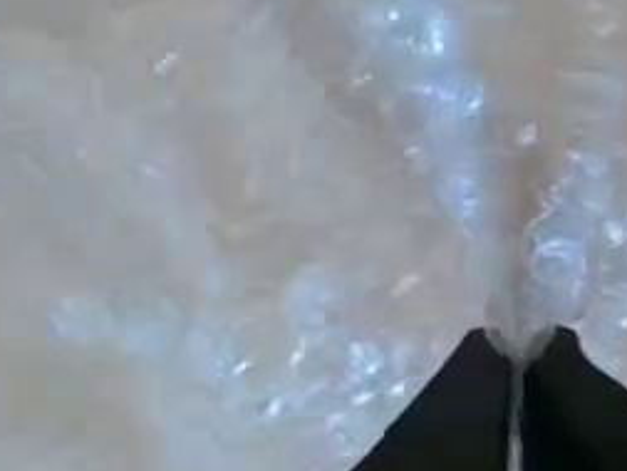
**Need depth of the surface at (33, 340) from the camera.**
0.241 meters

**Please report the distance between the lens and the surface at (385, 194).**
0.205 meters

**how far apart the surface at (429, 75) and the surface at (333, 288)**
0.061 meters

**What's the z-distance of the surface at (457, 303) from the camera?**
0.206 meters

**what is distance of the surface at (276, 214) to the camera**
0.214 meters

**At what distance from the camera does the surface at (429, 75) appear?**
0.196 meters

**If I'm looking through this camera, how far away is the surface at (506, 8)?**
0.187 meters

